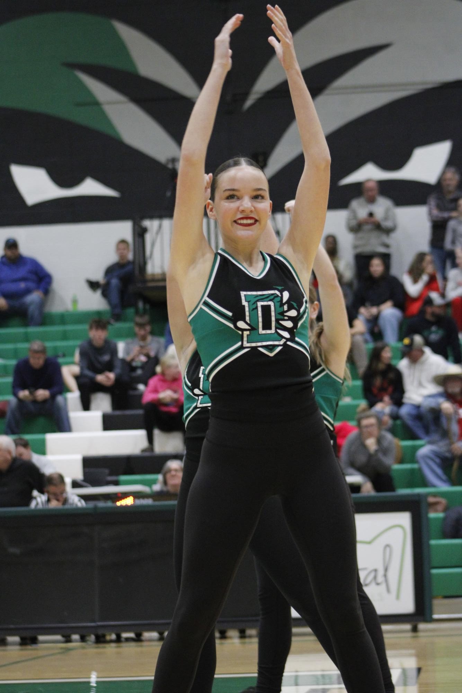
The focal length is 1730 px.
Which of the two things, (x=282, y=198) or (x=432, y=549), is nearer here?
(x=432, y=549)

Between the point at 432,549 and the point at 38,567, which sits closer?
the point at 38,567

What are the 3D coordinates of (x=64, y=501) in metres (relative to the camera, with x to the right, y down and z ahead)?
(-1.31, 1.22, 13.62)

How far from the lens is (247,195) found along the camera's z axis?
16.0 feet

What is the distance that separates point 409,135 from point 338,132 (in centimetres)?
102

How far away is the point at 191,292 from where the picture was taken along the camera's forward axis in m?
4.78

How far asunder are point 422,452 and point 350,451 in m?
1.15

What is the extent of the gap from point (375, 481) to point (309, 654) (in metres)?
5.17

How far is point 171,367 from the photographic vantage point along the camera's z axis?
17.3m

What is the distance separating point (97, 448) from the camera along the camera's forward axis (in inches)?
715

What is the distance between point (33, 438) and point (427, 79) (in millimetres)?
9451

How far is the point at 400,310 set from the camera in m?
21.3

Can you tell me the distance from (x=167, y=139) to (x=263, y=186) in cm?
2039

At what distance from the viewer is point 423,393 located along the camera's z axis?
17535mm

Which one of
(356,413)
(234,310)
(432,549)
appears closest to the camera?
(234,310)

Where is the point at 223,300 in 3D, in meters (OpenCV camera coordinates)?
(-0.02, -0.12, 4.66)

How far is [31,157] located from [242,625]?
14.8 meters

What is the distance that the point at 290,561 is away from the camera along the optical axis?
5.67 metres

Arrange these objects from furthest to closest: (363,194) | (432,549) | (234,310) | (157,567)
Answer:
(363,194) > (432,549) > (157,567) > (234,310)

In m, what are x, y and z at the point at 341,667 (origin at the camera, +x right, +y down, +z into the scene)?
(0.29, 0.85, 4.57)

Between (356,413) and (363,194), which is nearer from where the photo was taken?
(356,413)

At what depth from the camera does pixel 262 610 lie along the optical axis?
630 centimetres

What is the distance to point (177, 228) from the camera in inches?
187
